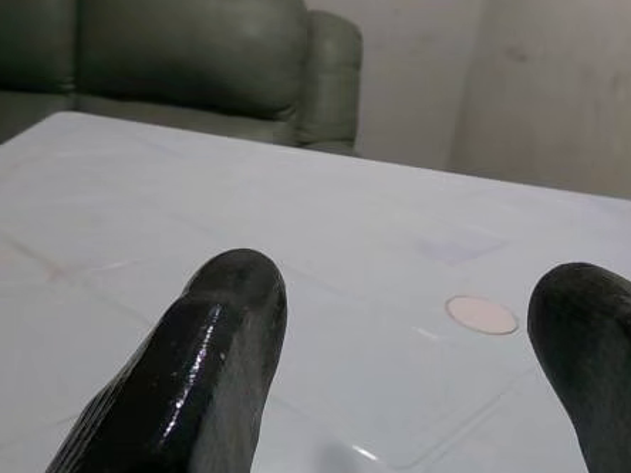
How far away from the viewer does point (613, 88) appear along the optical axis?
1.018 metres

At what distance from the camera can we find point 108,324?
316mm

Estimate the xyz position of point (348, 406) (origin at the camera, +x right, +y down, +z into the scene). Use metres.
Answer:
(0.016, 0.082, 0.278)

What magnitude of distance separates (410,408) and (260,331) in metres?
0.215

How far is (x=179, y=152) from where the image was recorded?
801 millimetres

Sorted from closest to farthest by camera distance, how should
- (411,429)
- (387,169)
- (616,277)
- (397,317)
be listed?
(616,277) < (411,429) < (397,317) < (387,169)

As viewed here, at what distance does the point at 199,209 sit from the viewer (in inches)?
19.59

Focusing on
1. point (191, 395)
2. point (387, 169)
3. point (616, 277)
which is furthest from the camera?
point (387, 169)

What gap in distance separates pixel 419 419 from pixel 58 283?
0.720 ft

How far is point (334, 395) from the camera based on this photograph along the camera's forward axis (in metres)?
0.285

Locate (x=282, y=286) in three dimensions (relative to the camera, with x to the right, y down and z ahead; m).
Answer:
(-0.006, 0.009, 0.103)

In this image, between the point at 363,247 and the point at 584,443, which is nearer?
the point at 584,443

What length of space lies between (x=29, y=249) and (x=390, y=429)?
0.258 meters

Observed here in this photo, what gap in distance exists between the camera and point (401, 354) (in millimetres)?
329

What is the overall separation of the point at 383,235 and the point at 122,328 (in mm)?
255

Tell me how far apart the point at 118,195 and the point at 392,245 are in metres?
0.233

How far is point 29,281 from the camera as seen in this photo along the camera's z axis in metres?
0.346

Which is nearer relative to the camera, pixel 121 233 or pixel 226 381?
pixel 226 381

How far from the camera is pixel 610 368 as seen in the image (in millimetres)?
74

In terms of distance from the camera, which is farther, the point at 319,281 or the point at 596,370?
the point at 319,281

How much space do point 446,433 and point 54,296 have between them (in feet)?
0.736

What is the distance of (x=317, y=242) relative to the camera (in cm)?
46.6

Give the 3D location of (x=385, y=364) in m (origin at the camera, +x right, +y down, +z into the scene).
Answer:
(0.039, 0.070, 0.317)
